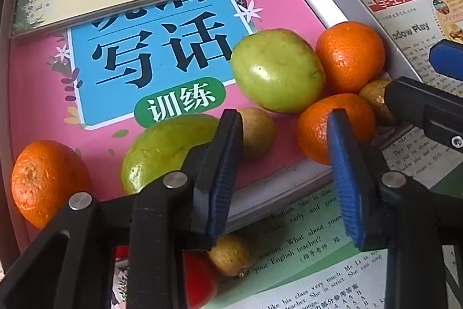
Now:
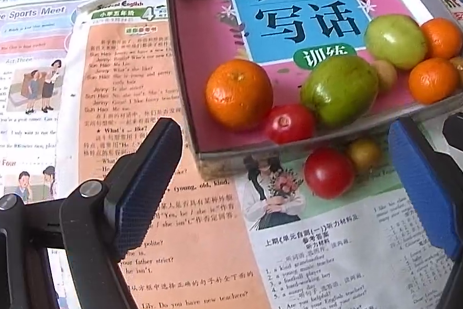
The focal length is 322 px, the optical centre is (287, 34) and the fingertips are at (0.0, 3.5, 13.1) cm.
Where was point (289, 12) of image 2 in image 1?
[134, 42]
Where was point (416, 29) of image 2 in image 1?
[301, 53]
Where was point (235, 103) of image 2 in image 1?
[32, 210]
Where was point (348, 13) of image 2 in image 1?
[219, 29]
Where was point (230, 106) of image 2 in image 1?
[30, 214]
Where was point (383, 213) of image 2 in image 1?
out of view
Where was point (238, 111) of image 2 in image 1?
[39, 220]
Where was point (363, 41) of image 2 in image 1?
[232, 73]
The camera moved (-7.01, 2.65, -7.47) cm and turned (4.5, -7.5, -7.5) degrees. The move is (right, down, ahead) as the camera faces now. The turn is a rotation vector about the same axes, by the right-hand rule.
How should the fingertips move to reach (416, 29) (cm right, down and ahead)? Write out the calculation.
Match in image 1: (301, 53)
Lens distortion: too large to triangulate
Depth ≈ 22.3 cm
Right of the camera ≈ 9.5 cm
Down from the camera ≈ -0.4 cm
From the fingertips = (right, down, depth) - fingertips = (9.5, -0.4, 22.3) - (0.0, 3.5, 13.1) = (9.5, -3.9, 9.2) cm
Between the fingers? no
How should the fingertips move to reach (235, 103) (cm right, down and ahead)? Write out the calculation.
Match in image 1: (32, 210)
Lens distortion: too large to triangulate
Depth ≈ 16.6 cm
Right of the camera = (x - centre x) · depth / focal length = (235 - 287) · 16.6 / 322 = -2.7 cm
Down from the camera = (y - centre y) · depth / focal length = (103 - 34) · 16.6 / 322 = 3.6 cm
From the fingertips = (right, down, depth) - fingertips = (-2.7, 3.6, 16.6) - (0.0, 3.5, 13.1) = (-2.7, 0.1, 3.5) cm
Between the fingers? no
